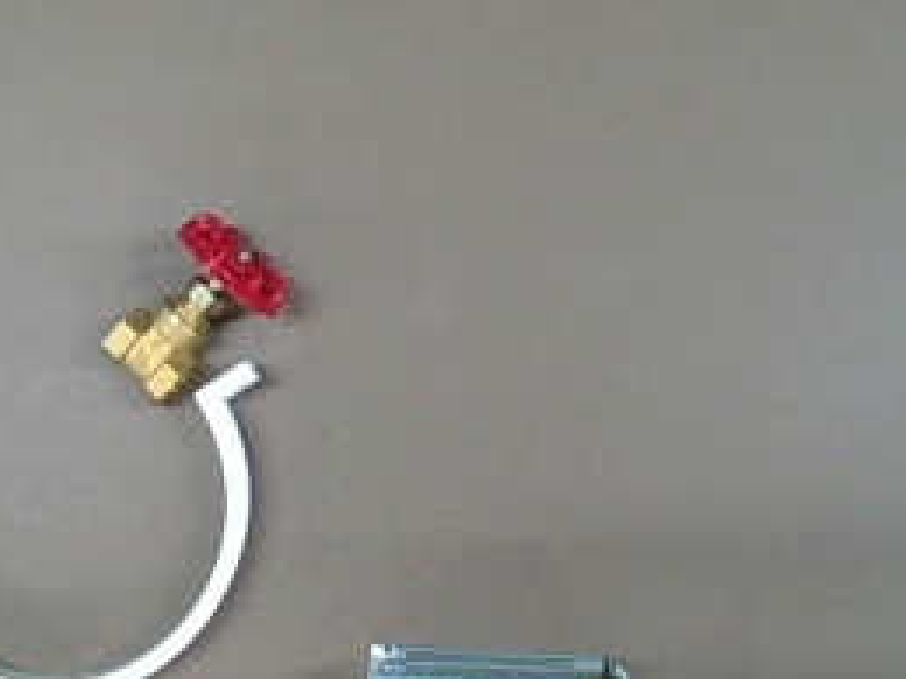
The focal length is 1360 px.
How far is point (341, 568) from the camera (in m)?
0.57
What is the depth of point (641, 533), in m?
0.56
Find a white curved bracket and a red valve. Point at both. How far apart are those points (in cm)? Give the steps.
White curved bracket: pixel (215, 400), depth: about 54.8 cm
Red valve: pixel (215, 243), depth: about 53.7 cm
Difference in the image plane: about 6.2 cm
Depth difference = 54.8 - 53.7 = 1.1 cm
Distance = sqrt(difference in the image plane^2 + depth difference^2) = sqrt(6.2^2 + 1.1^2) = 6.3 cm
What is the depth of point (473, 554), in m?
0.57
